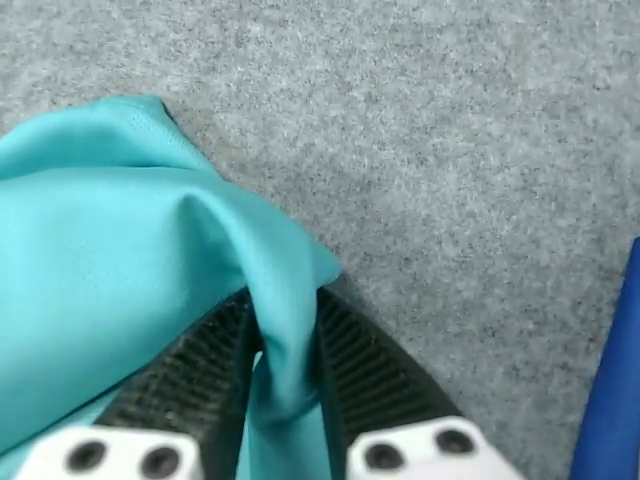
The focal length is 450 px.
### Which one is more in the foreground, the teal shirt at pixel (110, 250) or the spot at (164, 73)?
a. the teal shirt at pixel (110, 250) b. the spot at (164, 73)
a. the teal shirt at pixel (110, 250)

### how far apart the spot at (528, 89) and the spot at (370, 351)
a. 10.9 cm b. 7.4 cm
a. 10.9 cm

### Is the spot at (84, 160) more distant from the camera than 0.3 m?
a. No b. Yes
a. No

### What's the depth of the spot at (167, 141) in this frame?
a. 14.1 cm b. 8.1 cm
a. 14.1 cm

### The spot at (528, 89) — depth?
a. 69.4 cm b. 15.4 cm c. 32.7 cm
b. 15.4 cm

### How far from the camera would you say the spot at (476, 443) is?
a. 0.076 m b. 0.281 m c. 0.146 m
a. 0.076 m

